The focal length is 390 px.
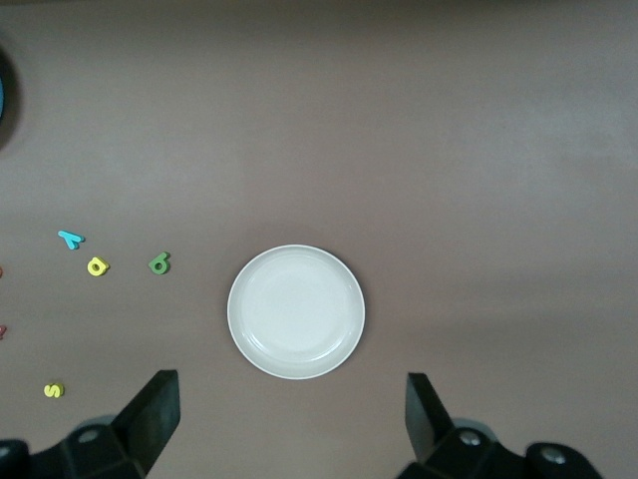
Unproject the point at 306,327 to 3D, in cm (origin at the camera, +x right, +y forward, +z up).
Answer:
(-2.2, 57.6, -12.9)

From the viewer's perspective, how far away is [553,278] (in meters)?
0.56

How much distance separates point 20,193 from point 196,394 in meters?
0.41

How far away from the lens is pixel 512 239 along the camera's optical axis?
1.831 feet

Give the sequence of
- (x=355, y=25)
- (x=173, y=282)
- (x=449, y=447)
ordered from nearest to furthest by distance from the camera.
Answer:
(x=449, y=447), (x=355, y=25), (x=173, y=282)

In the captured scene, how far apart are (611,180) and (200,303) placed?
0.62m

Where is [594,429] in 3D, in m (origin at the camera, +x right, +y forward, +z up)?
(0.413, 0.578, -0.285)

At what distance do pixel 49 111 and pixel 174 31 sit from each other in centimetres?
22.1

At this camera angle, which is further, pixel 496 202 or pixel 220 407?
pixel 220 407

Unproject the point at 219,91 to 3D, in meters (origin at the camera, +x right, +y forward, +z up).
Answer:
(-0.146, 0.553, 0.215)

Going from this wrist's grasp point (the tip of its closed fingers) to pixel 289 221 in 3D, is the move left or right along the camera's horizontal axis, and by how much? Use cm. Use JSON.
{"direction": "left", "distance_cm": 3.6}

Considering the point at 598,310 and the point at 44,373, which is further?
the point at 44,373

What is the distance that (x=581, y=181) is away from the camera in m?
0.55

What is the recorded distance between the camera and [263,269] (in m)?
0.57

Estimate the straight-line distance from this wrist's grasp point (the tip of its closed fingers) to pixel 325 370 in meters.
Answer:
0.42

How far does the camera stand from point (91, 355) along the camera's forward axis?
1.952 feet

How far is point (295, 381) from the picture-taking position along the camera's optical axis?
1.927 feet

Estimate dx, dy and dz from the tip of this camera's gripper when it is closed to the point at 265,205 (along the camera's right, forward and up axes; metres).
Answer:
(-0.071, 0.401, 0.112)

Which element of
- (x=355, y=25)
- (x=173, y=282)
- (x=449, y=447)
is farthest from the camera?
(x=173, y=282)

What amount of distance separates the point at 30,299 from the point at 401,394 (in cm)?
58.8

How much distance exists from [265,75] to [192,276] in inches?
12.32

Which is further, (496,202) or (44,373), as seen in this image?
(44,373)

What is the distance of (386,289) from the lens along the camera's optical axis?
0.57 metres

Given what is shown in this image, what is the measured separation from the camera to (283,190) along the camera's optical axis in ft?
1.84

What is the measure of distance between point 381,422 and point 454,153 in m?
0.42

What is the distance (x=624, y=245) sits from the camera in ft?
1.82

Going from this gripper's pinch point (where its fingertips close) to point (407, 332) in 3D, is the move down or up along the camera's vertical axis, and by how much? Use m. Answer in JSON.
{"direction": "down", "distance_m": 0.077}
